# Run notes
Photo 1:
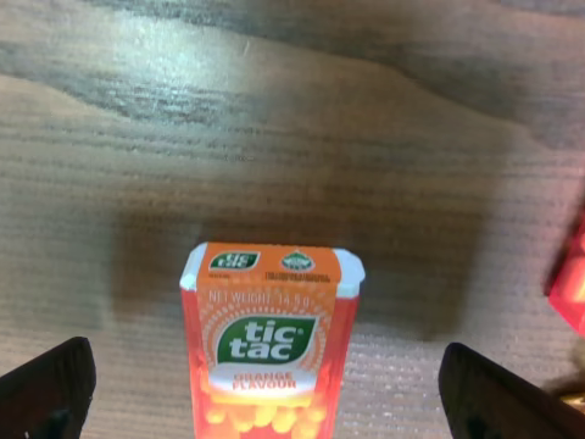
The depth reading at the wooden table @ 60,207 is 0.09 meters.
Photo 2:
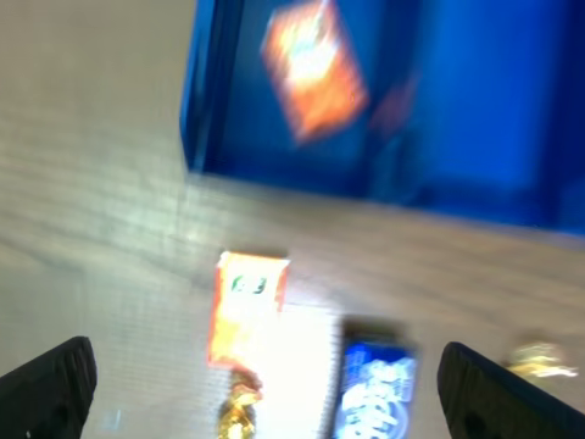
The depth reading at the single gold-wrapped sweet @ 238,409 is 0.24 meters.
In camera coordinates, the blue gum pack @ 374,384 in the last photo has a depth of 0.23 meters.
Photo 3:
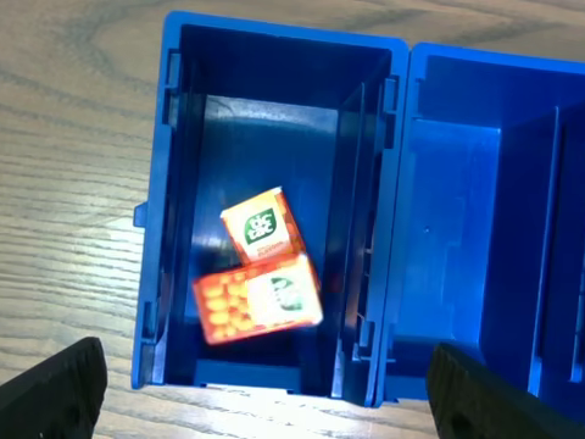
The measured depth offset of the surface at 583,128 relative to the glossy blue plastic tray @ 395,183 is 0.03 meters.
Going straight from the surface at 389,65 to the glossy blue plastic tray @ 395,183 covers 0.05 meters.
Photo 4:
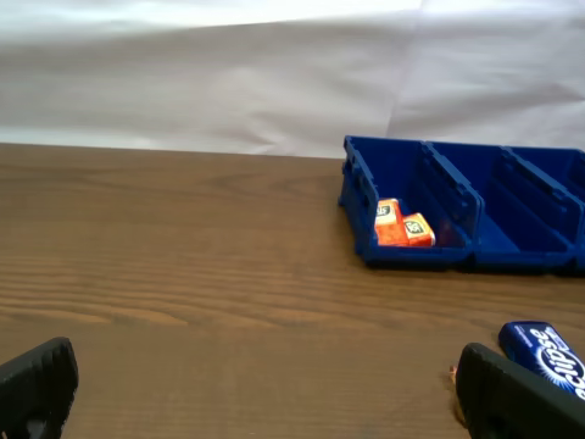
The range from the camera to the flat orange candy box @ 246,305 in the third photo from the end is 0.24 meters.
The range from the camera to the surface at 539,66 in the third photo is 0.18 meters.
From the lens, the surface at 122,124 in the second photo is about 0.24 meters away.
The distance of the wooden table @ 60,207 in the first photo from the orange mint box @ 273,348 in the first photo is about 0.06 meters.
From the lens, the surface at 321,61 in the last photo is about 0.54 meters away.
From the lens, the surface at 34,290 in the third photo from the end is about 0.23 meters away.
